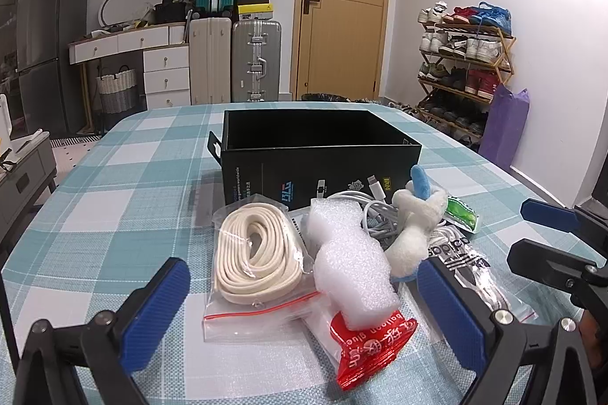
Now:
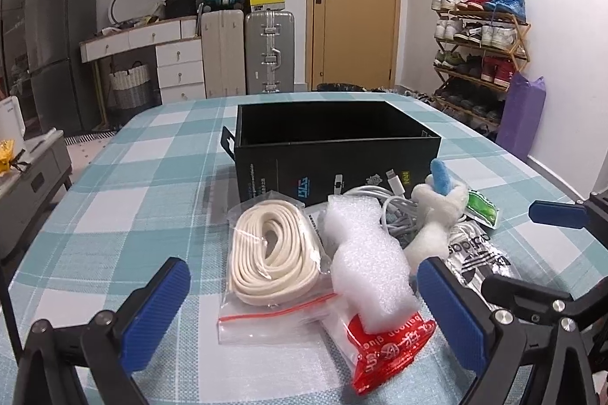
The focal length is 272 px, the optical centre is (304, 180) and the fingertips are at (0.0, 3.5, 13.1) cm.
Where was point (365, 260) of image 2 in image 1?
[346, 259]
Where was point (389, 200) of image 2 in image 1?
[370, 204]
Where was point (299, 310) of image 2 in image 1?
[283, 308]
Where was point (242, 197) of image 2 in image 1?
[228, 200]
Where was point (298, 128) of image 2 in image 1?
[283, 135]
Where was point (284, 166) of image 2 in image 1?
[269, 170]
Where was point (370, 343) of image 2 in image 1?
[353, 340]
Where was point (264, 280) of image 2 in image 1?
[249, 279]
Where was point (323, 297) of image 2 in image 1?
[306, 296]
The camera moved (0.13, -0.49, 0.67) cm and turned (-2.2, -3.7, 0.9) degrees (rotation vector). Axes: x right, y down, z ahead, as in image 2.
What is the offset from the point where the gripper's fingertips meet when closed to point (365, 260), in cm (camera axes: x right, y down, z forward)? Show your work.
In image 1: (346, 259)
Lens distortion: small
Without the rotation = (346, 259) rotated by (2.2, 3.7, -0.9) degrees = (365, 248)
Disparity in y = 248 - 260 = -12 px
Pixels from centre = 248 - 180 = 68 px
Depth = (focal length × move down - pixels from centre × move ahead) / disparity = (272 × (-0.49) - 68 × 0.67) / (-12) = (-133.28 - 45.56) / (-12) = -178.84 / (-12) = 14.9 cm
Right of the camera ≈ 3.5 cm
Down from the camera ≈ 4.6 cm
From the fingertips = (right, down, depth) - fingertips = (3.5, 4.6, 14.9) - (0.0, 3.5, 13.1) = (3.5, 1.1, 1.8) cm
Between the fingers? maybe
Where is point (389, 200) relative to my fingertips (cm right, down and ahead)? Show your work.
In image 1: (370, 204)
Lens distortion: small
Without the rotation = (370, 204) rotated by (2.2, 3.7, -0.9) degrees = (389, 193)
Disparity in y = 193 - 200 = -7 px, too small to triangulate
Estimated depth ≈ 20.7 cm
Right of the camera ≈ 6.7 cm
Down from the camera ≈ 1.6 cm
From the fingertips = (right, down, depth) - fingertips = (6.7, 1.6, 20.7) - (0.0, 3.5, 13.1) = (6.7, -1.9, 7.6) cm
Between the fingers? no
